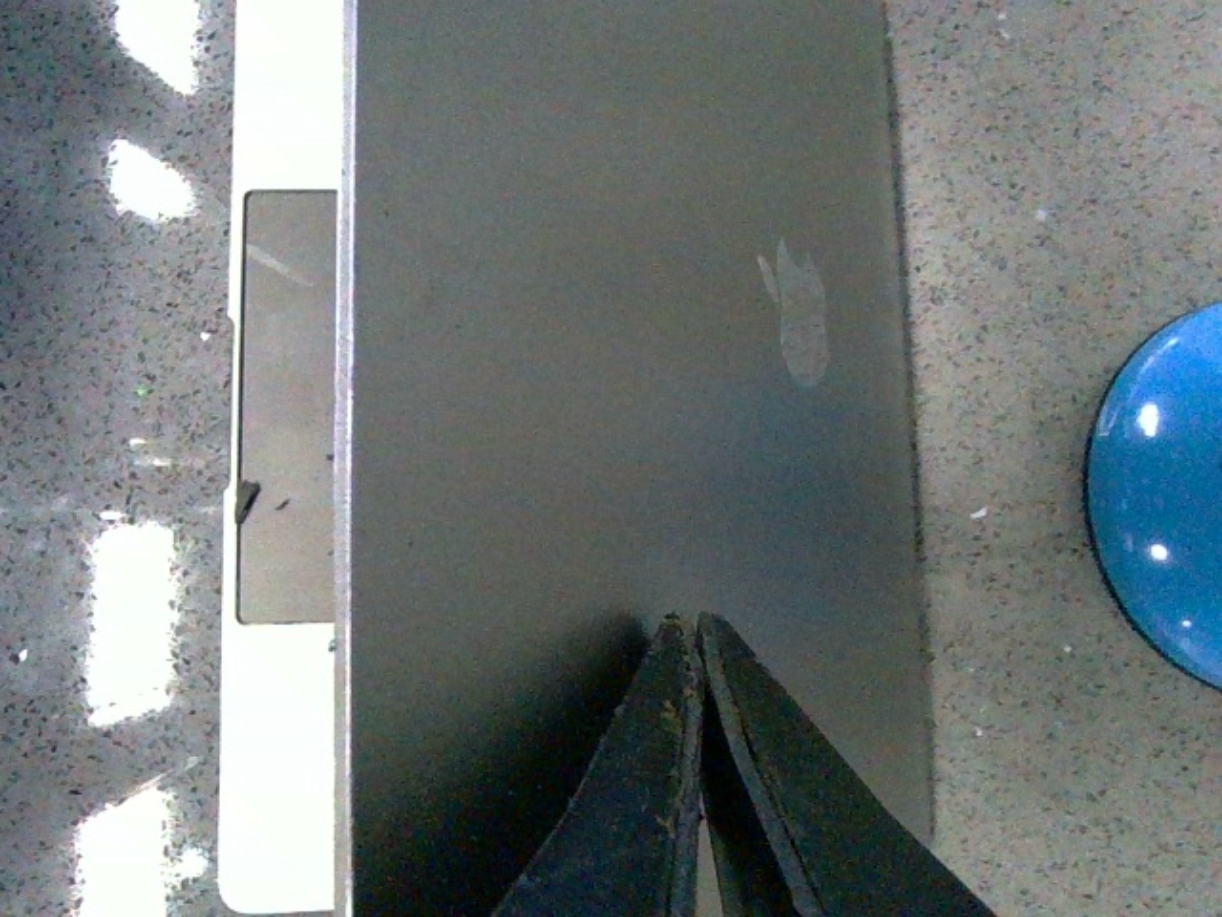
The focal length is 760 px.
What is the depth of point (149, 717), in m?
0.231
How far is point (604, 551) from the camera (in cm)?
10.0
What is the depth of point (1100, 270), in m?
0.270
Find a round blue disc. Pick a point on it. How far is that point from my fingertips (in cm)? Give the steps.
Where the fingertips would meet: at (671, 638), depth ≈ 10.0 cm
Round blue disc: at (1156, 440), depth ≈ 24.9 cm
Forward = object depth − fingertip depth = 24.9 − 10.0 = 14.9 cm
Right of the fingertips ≈ 17.2 cm
Down from the fingertips ≈ -3.1 cm
Straight-line distance = √(forward² + right² + down²) = √(14.9² + 17.2² + (-3.1)²) = 23.0 cm
